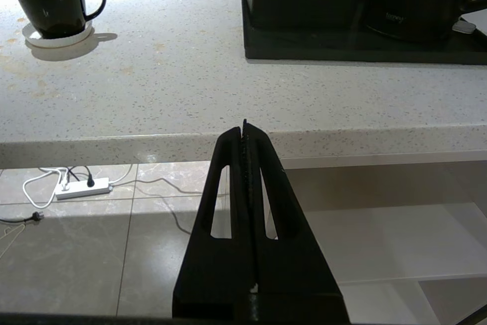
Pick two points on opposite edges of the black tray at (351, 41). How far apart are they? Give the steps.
True size: about 33.0 cm
Endpoints: (243, 23), (484, 64)
Apparent size = sqrt((484 - 243)^2 + (64 - 23)^2) = 244 px
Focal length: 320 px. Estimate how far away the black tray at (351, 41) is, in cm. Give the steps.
Distance = focal length * true size / apparent size = 320 * 33.0 / 244 = 43.3 cm
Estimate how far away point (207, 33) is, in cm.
48.4
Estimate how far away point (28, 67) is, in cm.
41.7
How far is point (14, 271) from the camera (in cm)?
112.7
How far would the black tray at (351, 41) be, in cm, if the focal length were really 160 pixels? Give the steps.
Distance = focal length * true size / apparent size = 160 * 33.0 / 244 = 21.6 cm
